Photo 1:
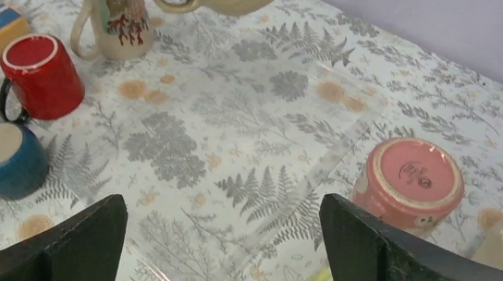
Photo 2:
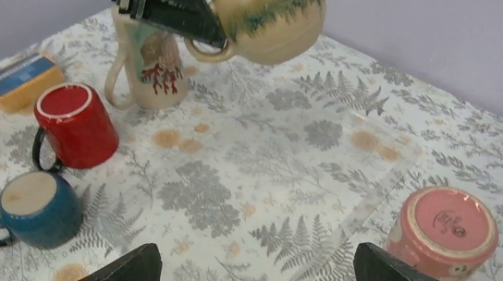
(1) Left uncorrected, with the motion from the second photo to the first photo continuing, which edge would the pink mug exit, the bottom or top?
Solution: top
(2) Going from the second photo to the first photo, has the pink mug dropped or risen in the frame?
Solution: risen
